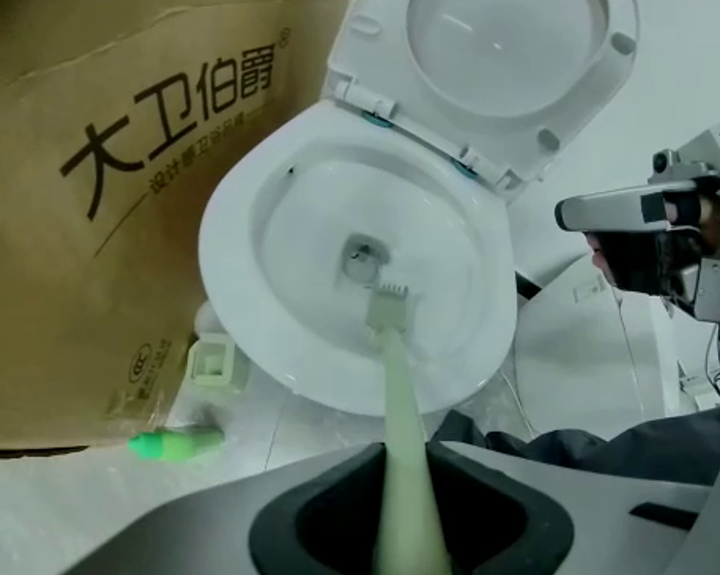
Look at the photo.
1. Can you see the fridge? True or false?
False
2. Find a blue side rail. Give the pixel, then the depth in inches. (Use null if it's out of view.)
null
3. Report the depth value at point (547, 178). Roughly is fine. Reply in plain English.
About 20 inches.
